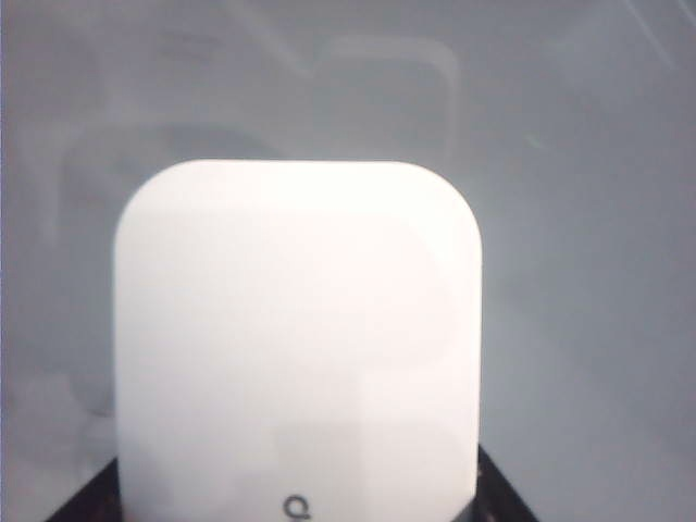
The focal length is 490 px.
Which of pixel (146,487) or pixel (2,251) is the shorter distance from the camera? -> Pixel (146,487) is closer.
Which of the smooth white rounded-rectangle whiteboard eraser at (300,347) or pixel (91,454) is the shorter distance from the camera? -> The smooth white rounded-rectangle whiteboard eraser at (300,347) is closer.
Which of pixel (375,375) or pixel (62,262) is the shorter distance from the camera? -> Pixel (375,375) is closer.
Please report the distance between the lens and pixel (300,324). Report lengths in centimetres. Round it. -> Somewhere near 8cm.
